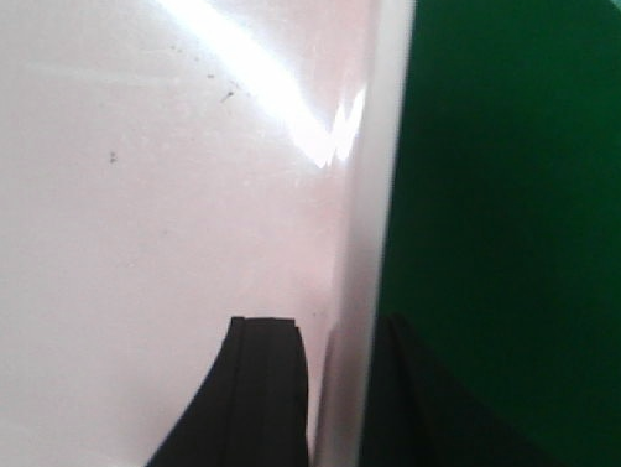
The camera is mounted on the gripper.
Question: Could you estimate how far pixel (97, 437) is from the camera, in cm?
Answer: I'd say 21.6 centimeters.

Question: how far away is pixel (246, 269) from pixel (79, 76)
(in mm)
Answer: Estimated: 87 millimeters.

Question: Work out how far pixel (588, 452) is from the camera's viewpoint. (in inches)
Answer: About 10.6 inches from the camera.

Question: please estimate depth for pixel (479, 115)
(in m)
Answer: It's about 0.314 meters away.

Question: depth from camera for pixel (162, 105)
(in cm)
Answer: Roughly 20.9 centimeters.

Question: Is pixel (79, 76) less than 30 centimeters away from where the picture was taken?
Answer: Yes

